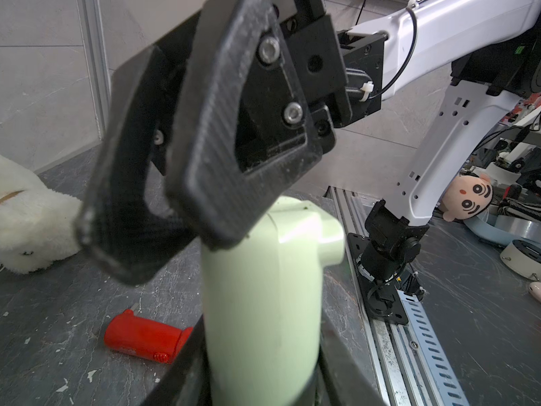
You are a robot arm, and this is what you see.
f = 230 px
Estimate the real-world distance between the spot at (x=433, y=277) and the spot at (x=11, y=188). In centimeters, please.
approx. 80.4 cm
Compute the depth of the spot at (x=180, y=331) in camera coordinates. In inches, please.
approx. 11.3 in
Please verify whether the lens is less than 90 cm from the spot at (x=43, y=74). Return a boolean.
true
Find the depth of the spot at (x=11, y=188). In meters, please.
approx. 0.326 m
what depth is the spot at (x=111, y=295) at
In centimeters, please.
approx. 33.2 cm
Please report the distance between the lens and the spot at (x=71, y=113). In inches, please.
approx. 23.0 in
